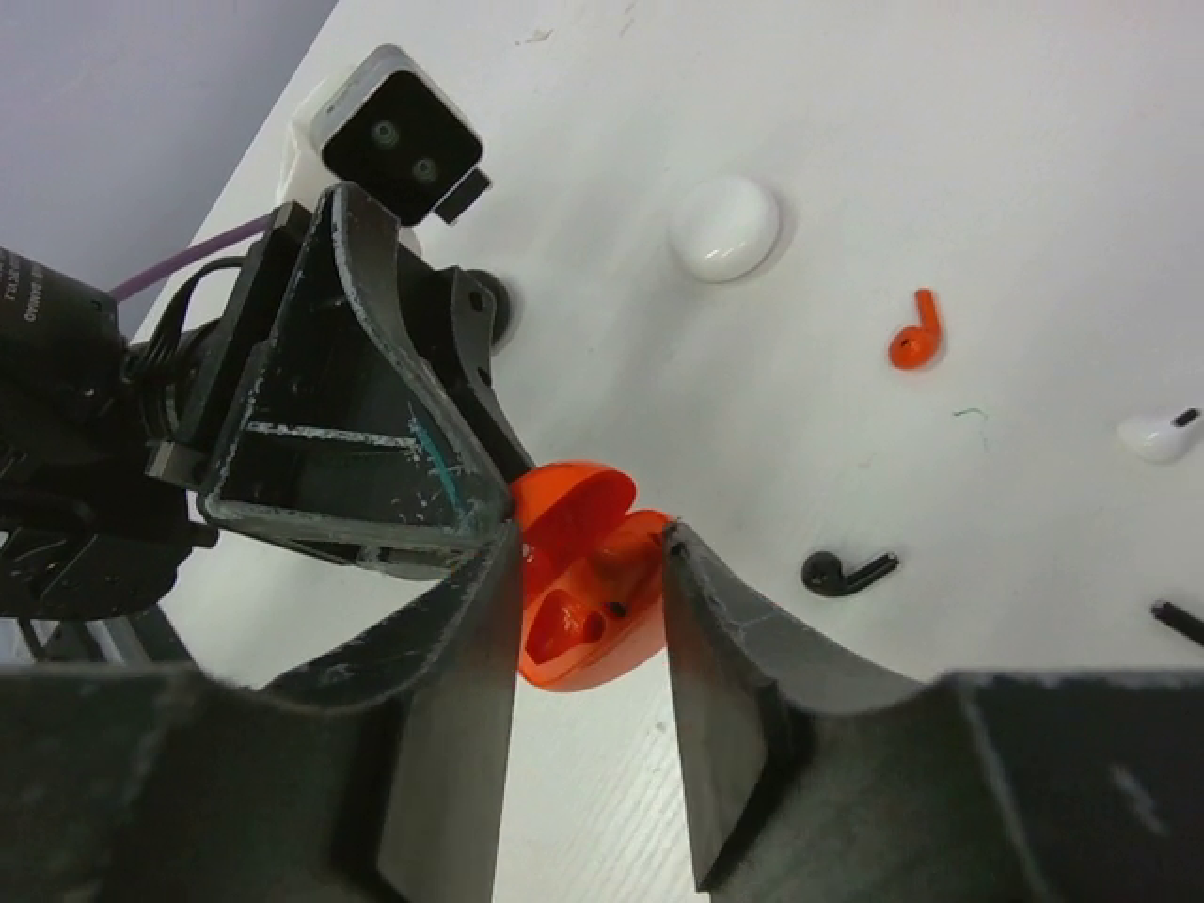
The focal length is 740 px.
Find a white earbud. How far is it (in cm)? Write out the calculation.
Position in the image: (1157, 435)
Edges: (1159, 414), (1167, 464)
Size in pixels = √((1167 − 1159)² + (464 − 414)²) = 51 px
Physical size ≈ 1.5 cm
Distance from the camera = focal length × physical size ÷ size in pixels = 740 × 1.5 ÷ 51 = 21.8 cm
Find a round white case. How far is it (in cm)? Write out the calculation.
Position in the image: (725, 226)
Edges: (669, 237), (781, 221)
Size in pixels = √((781 − 669)² + (237 − 221)²) = 113 px
Physical size ≈ 4.8 cm
Distance from the camera = focal length × physical size ÷ size in pixels = 740 × 4.8 ÷ 113 = 31.4 cm
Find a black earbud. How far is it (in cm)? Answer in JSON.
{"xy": [847, 570], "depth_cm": 25.8}
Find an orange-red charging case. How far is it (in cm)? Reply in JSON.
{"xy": [580, 505], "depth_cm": 15.3}
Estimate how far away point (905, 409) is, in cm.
26.5
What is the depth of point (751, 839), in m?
0.07
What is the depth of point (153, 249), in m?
0.63
